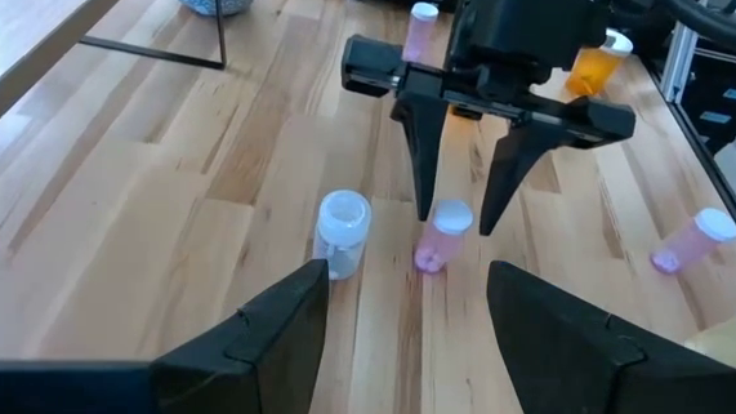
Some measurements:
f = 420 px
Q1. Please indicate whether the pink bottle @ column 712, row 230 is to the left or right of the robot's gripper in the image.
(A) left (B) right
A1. B

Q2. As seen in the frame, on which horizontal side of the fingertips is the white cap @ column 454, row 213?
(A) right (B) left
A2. A

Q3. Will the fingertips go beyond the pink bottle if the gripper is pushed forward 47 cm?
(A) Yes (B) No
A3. A

